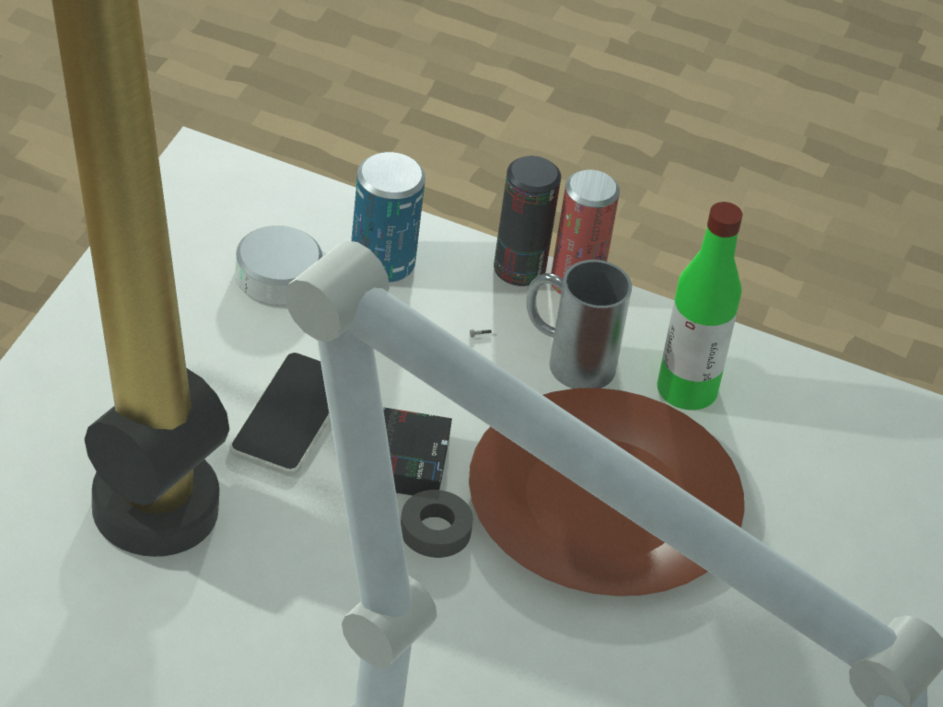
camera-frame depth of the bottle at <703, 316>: 259 centimeters
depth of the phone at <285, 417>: 260 centimeters
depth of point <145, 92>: 220 centimeters
